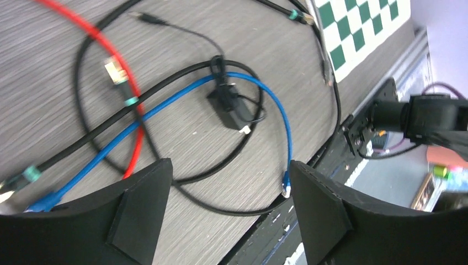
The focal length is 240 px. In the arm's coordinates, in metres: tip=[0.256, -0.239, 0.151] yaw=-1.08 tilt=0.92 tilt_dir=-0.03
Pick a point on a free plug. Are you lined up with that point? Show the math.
Free plug: at (115, 68)
Spot straight below the gripper: (161, 137)
Offset right in the picture ~ -0.048 m
Offset up in the picture ~ 0.067 m
Picture right, in the arm's axes = (cos(yaw), sin(yaw)) = (cos(-1.08), sin(-1.08)) = (0.471, -0.882)
Picture up, in the arm's axes = (-sin(yaw), cos(yaw)) = (0.882, 0.471)
Move = offset right * picture right + offset up * picture up = -0.048 * (0.471, -0.882) + 0.067 * (0.882, 0.471) = (0.036, 0.074) m
Target = tip + move = (0.256, -0.239) + (0.036, 0.074) = (0.292, -0.165) m
Length of the move = sqrt(0.036**2 + 0.074**2) = 0.082 m
Lined up (within 0.02 m)? 0.082 >= 0.02, so no
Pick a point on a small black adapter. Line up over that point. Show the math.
Small black adapter: at (232, 107)
Spot straight below the gripper: (161, 137)
Offset right in the picture ~ 0.065 m
Offset up in the picture ~ 0.033 m
Picture right, in the arm's axes = (cos(yaw), sin(yaw)) = (cos(-1.08), sin(-1.08)) = (0.471, -0.882)
Picture up, in the arm's axes = (-sin(yaw), cos(yaw)) = (0.882, 0.471)
Move = offset right * picture right + offset up * picture up = 0.065 * (0.471, -0.882) + 0.033 * (0.882, 0.471) = (0.060, -0.042) m
Target = tip + move = (0.256, -0.239) + (0.060, -0.042) = (0.316, -0.281) m
Length of the move = sqrt(0.060**2 + (-0.042)**2) = 0.073 m
Lined up before moving (within 0.02 m)? 0.073 >= 0.02, so no
